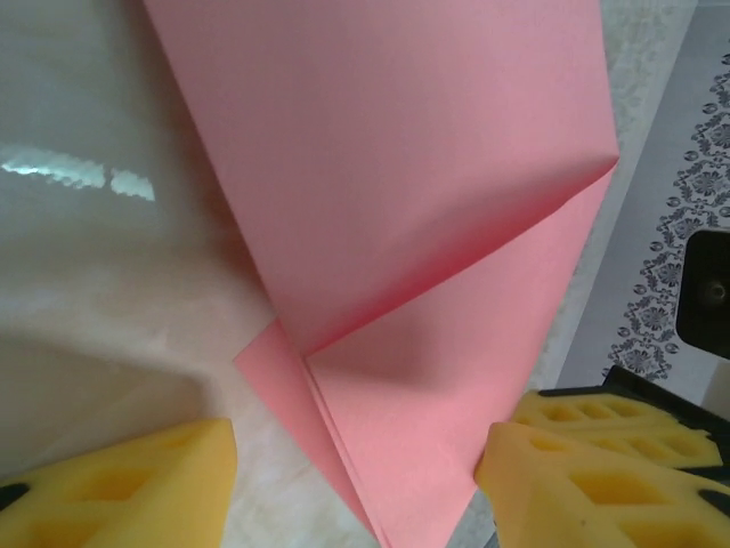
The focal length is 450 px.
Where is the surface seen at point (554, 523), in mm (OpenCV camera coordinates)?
(28, 34, 62)

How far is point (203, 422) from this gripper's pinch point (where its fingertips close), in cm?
3.2

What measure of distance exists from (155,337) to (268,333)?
28 millimetres

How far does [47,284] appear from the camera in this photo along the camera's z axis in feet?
0.208

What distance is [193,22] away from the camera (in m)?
0.063

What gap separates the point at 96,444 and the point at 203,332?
0.086ft

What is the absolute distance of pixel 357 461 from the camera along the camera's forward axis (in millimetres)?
93

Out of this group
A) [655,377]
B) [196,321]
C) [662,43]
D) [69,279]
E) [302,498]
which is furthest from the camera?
[655,377]

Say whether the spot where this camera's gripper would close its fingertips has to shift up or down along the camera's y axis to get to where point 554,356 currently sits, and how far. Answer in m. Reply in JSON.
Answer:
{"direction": "down", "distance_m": 0.048}

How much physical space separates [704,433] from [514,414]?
4.2 cm

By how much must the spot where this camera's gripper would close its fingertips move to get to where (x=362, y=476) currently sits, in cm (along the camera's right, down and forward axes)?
(0.0, 0.8, 0.1)

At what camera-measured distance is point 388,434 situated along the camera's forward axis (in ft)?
0.310

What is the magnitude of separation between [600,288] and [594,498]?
0.607 meters

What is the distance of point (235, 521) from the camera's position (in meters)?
0.118

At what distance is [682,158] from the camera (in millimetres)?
548

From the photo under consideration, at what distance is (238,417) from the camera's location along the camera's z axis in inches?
4.15

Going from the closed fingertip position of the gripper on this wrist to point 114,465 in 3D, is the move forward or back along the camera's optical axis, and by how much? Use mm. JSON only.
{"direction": "back", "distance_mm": 23}

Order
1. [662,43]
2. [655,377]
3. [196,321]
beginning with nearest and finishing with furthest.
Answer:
[196,321], [662,43], [655,377]

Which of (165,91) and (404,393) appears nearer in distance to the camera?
(165,91)

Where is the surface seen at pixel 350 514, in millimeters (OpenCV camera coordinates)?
(-3, 93, 176)

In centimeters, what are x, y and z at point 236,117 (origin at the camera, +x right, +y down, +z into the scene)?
(-1.9, -2.5, 6.9)

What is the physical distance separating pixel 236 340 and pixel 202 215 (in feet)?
0.098

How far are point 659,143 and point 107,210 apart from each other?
25.76 inches

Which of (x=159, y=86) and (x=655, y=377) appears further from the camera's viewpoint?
(x=655, y=377)

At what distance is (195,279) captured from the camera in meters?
0.083

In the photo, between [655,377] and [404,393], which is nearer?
[404,393]

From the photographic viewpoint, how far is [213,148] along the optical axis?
0.224 ft
